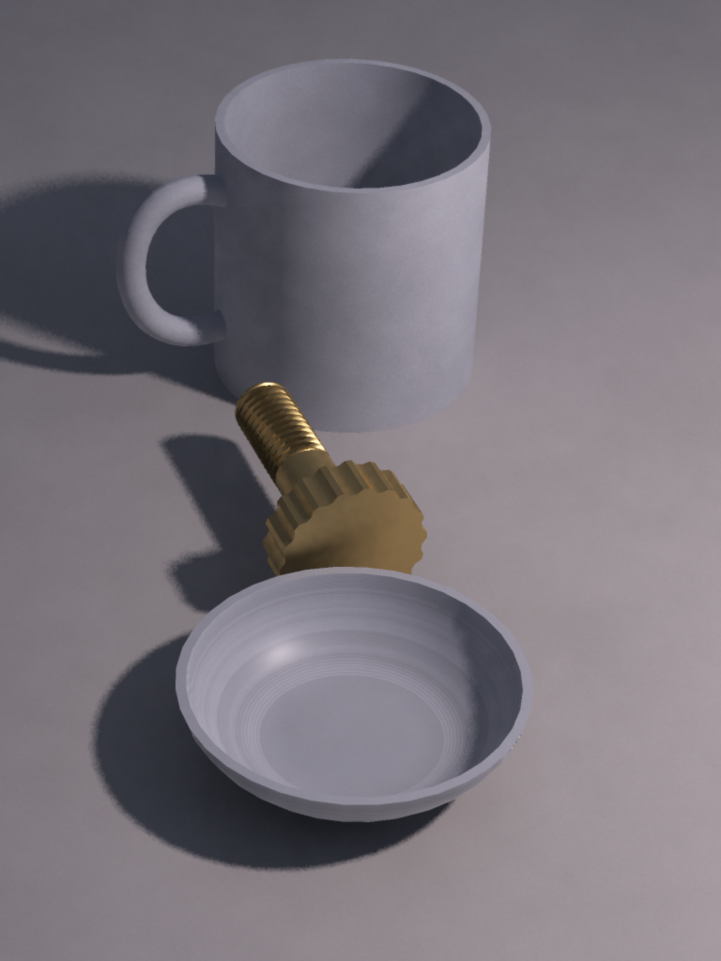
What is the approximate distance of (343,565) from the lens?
75.5cm

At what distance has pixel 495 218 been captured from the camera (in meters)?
0.962

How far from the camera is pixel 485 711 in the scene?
0.719 m

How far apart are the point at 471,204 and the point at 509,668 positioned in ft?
0.578

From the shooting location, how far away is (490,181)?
3.230ft

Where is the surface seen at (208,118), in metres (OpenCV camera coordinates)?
(-0.062, -0.148, 1.017)

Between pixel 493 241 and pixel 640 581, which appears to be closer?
pixel 640 581

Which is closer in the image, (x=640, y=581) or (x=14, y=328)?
(x=640, y=581)

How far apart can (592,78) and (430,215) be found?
0.280 metres

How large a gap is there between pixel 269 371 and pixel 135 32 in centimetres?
29.2

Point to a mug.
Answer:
(333, 256)

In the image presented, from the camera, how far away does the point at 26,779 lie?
70.5cm

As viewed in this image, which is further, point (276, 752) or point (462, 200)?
point (462, 200)

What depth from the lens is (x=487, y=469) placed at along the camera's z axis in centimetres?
83.1

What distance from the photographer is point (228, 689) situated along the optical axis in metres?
0.723

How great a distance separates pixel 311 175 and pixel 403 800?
11.52 inches

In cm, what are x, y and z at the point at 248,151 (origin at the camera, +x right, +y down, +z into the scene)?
(-3.9, -11.4, 85.9)

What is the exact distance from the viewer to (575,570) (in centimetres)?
79.0
